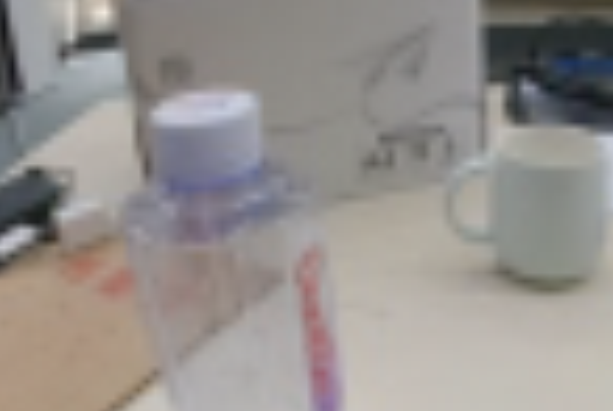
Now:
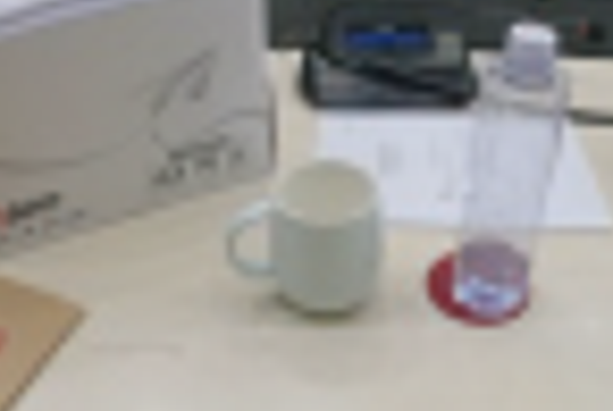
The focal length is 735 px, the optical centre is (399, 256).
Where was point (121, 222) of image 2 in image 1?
[325, 207]
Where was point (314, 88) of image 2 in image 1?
[523, 111]
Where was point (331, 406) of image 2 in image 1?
[555, 364]
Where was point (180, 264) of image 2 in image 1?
[388, 241]
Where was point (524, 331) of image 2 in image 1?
out of view
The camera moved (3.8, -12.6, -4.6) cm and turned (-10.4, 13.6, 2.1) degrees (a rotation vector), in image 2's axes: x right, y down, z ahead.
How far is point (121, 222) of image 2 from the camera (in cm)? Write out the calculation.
In image 1: (325, 207)
Lens distortion: too large to triangulate
Estimated depth ≈ 66.7 cm
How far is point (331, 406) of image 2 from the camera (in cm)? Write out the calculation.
In image 1: (555, 364)
Lens distortion: small
Corrected for the turn = (555, 364) rotated by (10.4, -13.6, -2.1) degrees = (379, 226)
Parallax in y = 226 - 406 = -180 px
Pixels from centre = 226 - 256 = -30 px
Depth = (focal length × move down - pixels from centre × move ahead) / parallax = (735 × (-12.6) - (-30) × (-4.6)) / (-180) = (-9261 - 138) / (-180) = -9399 / (-180) = 52.2 cm
